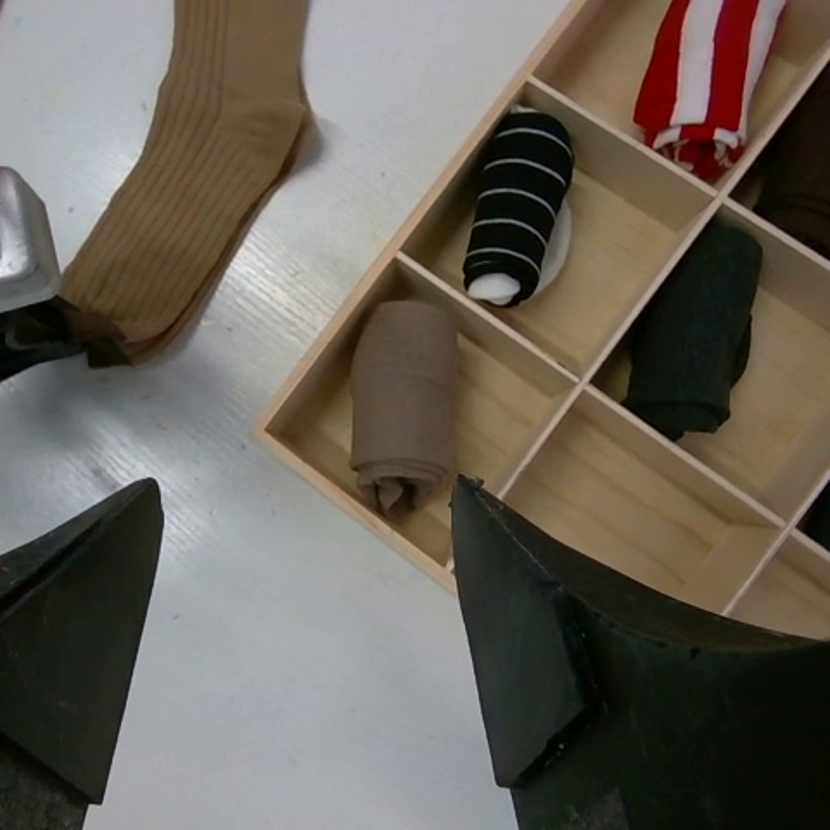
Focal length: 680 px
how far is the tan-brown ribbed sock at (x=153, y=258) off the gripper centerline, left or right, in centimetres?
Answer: 9.6 to the left
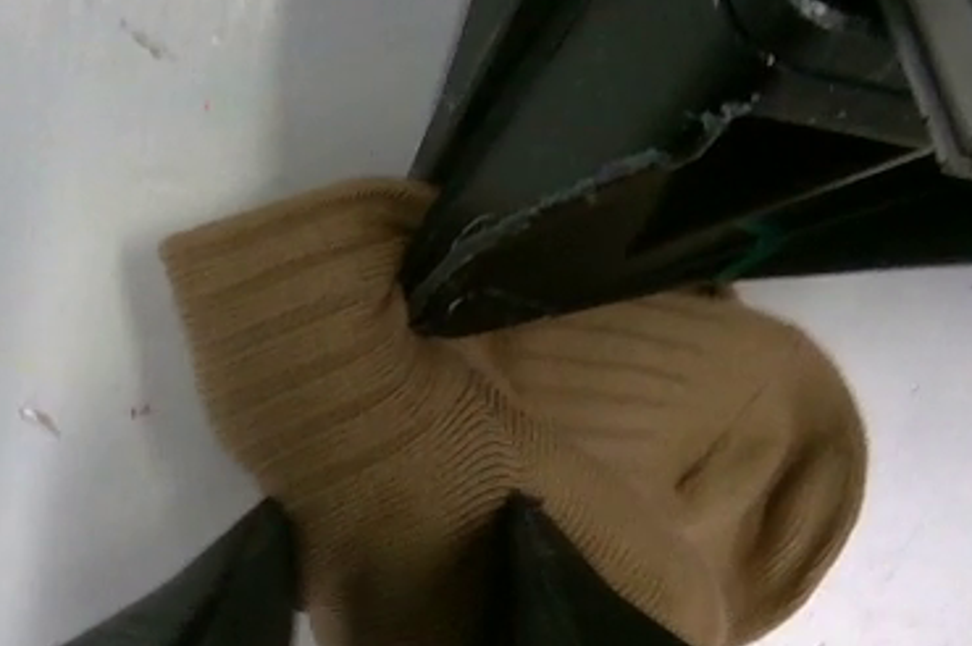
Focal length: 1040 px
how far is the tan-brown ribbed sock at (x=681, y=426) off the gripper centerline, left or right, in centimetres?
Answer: 4.9 to the right
